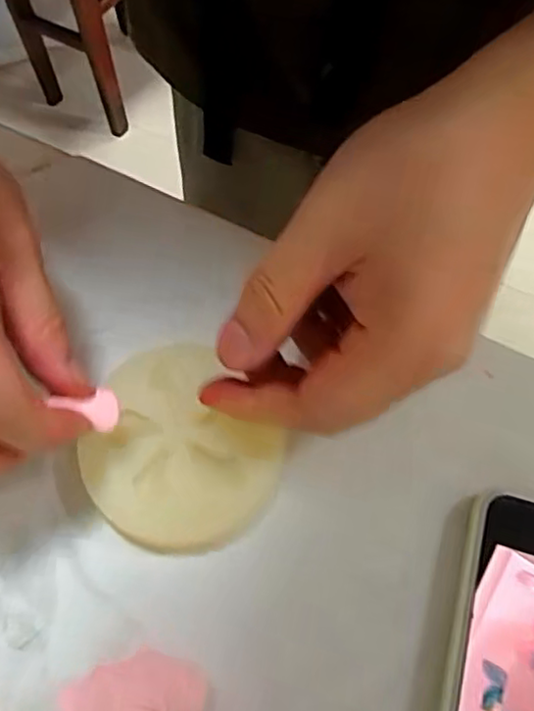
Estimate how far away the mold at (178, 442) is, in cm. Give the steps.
Edges: (114, 371), (248, 529)
Real size ≈ 8.5 cm
Size in the image = √((248 - 114)² + (529 - 371)²) = 207 px
Focal length ≈ 640 px
Distance = focal length · real size / size in the image = 640 · 8.5 / 207 = 26.3 cm
